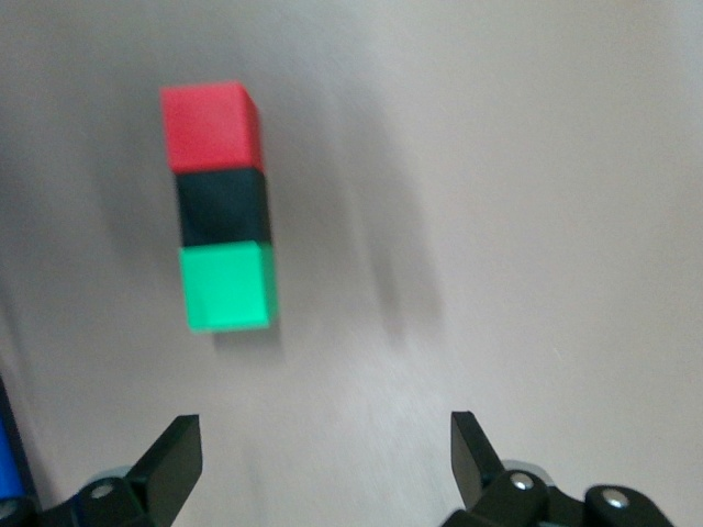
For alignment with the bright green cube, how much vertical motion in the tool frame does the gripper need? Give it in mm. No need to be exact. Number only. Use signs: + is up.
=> 52
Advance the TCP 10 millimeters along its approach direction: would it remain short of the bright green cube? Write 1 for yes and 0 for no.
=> 1
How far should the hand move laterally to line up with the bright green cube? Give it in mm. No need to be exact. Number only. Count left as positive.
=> 43
